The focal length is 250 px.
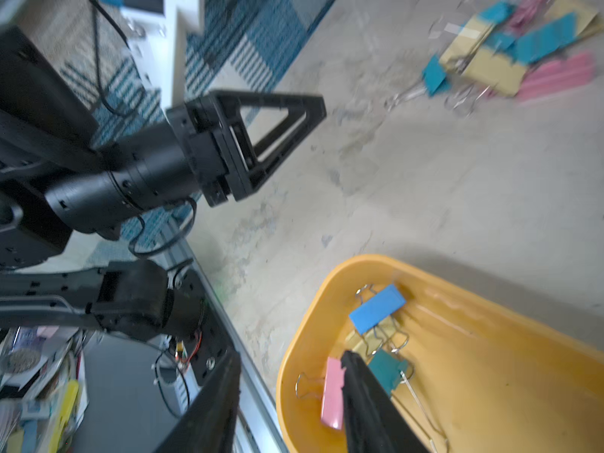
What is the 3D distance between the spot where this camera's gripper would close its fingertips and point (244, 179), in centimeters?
11.8

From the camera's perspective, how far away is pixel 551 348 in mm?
160

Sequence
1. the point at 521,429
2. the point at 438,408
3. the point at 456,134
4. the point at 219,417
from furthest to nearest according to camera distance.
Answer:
1. the point at 456,134
2. the point at 438,408
3. the point at 521,429
4. the point at 219,417

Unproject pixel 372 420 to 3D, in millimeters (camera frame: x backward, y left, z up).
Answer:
(-66, -18, -46)

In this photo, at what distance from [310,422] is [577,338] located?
0.211 m

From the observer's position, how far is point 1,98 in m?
0.127

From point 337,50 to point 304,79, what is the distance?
8.4 cm

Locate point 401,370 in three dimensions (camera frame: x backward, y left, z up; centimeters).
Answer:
(-22.0, -8.4, -11.3)

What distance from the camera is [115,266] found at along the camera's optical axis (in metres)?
0.319

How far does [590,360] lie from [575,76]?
0.819 feet

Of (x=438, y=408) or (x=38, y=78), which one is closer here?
(x=38, y=78)

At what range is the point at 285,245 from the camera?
1.259ft

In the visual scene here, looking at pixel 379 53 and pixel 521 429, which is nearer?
pixel 521 429

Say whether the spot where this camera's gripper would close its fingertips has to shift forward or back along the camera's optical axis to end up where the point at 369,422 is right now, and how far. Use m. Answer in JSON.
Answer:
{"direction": "back", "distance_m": 0.028}

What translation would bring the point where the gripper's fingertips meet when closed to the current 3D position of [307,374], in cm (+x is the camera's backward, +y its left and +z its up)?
(-15.4, -0.9, -8.4)

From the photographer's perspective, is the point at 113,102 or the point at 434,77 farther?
the point at 113,102

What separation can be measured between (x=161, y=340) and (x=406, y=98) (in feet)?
1.792

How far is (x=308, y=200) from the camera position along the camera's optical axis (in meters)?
0.395

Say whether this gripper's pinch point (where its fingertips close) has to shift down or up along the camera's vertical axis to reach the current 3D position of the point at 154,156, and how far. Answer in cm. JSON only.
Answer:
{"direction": "up", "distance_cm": 9.7}

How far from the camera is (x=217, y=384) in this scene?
0.076m

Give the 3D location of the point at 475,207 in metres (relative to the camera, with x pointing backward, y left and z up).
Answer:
(-0.260, -0.171, 0.018)

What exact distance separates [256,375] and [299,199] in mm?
239

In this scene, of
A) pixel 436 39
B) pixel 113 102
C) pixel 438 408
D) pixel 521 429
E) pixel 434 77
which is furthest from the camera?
pixel 113 102

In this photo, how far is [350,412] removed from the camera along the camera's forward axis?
0.280ft

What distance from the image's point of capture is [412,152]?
32.6 centimetres

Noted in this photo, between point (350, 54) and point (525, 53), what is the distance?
0.295 m

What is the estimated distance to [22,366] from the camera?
1.859 ft
